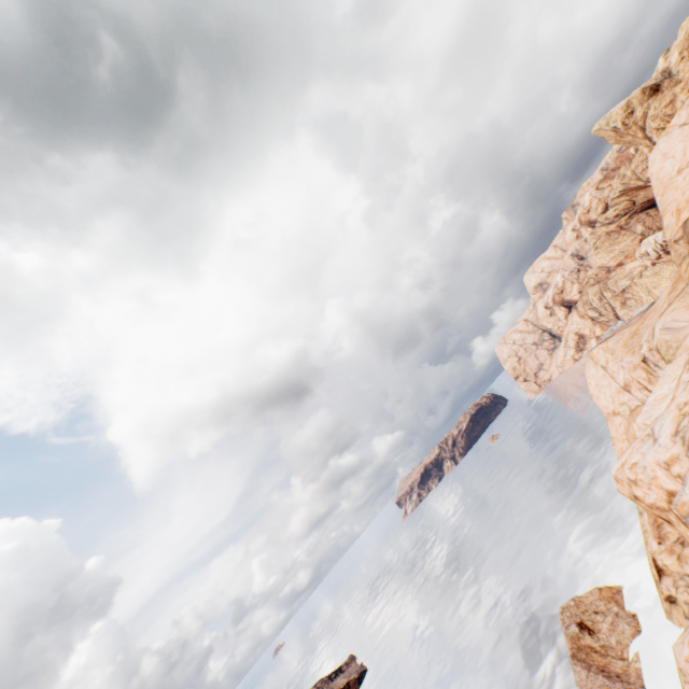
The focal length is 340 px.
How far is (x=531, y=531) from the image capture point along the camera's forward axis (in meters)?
66.8

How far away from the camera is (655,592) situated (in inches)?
1384

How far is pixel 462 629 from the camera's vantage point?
202 feet

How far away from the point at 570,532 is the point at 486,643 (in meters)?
21.5

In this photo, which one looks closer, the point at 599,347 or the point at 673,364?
the point at 673,364

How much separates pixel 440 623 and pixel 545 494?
3419 centimetres

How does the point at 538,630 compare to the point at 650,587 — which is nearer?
the point at 650,587

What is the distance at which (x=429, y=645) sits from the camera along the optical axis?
67.8 m

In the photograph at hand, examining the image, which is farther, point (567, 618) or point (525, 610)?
point (525, 610)

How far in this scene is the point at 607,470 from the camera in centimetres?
5950

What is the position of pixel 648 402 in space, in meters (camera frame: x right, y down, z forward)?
(19.05, 3.61, 21.58)

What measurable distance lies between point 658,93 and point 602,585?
102692 mm

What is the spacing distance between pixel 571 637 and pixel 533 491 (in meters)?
47.2

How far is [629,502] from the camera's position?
4881 centimetres

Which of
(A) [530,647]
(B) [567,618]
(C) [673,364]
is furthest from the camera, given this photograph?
(A) [530,647]

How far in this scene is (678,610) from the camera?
3091 cm

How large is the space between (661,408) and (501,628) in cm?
5099

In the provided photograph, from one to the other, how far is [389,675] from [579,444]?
64.7 meters

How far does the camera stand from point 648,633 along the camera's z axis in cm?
3262

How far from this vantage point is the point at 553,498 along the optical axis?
68.7m

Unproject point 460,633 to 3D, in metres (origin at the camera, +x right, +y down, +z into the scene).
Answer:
(20.57, 51.37, 61.22)

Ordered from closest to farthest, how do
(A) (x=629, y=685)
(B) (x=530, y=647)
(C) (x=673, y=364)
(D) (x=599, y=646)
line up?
(C) (x=673, y=364) → (A) (x=629, y=685) → (D) (x=599, y=646) → (B) (x=530, y=647)

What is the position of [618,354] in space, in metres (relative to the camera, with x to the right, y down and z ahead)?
(24.00, 0.90, 30.17)
